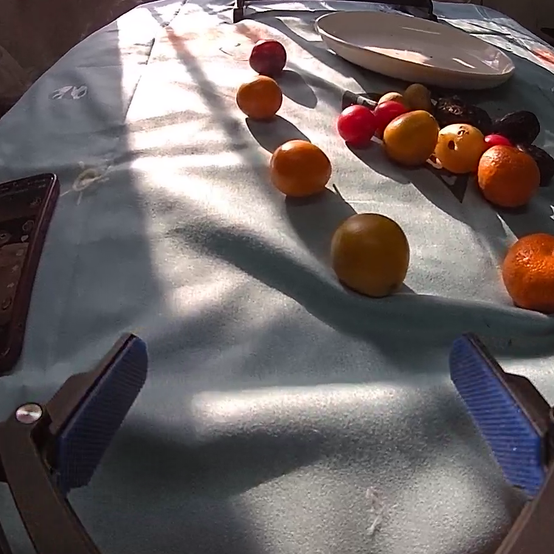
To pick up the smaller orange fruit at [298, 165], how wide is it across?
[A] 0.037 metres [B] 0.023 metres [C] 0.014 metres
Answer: [A] 0.037 metres
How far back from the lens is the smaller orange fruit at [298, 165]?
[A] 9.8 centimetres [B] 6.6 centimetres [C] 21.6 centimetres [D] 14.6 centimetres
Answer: [C] 21.6 centimetres
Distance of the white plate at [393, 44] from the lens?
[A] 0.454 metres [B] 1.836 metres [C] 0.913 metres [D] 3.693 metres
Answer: [A] 0.454 metres
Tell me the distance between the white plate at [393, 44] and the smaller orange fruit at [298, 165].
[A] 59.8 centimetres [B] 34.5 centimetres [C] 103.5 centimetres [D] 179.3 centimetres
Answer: [B] 34.5 centimetres
